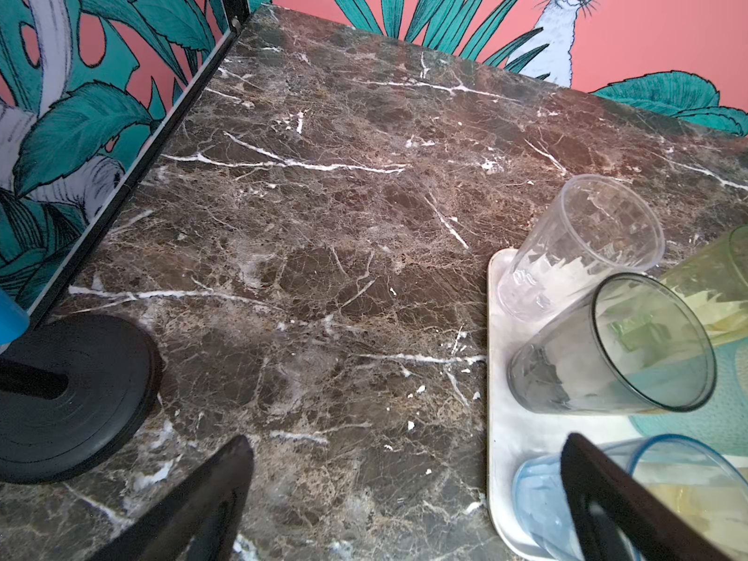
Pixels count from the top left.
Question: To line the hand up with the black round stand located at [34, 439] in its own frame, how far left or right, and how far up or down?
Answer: Left by 25.6 centimeters, down by 10.7 centimeters

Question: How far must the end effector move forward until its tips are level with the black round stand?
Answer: 8.3 centimeters

